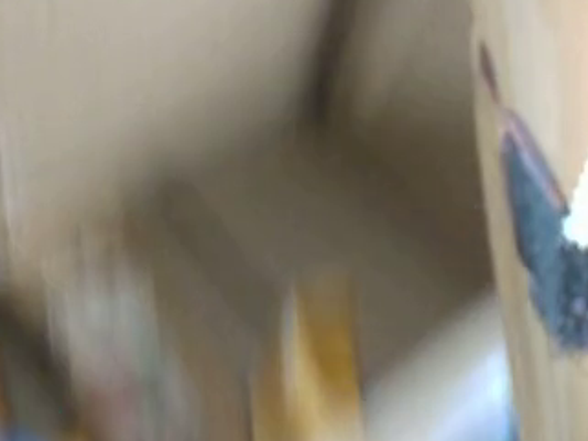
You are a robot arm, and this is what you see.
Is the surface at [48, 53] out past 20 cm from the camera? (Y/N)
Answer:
Y.
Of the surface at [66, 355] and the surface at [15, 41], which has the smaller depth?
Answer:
The surface at [15, 41].
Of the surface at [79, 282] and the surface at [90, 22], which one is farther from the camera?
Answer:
The surface at [79, 282].
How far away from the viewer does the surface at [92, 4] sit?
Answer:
Approximately 38.6 cm.
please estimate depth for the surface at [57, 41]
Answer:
Approximately 39.0 cm.
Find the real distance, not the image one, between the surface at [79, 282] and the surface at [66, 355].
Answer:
Approximately 3.5 cm.
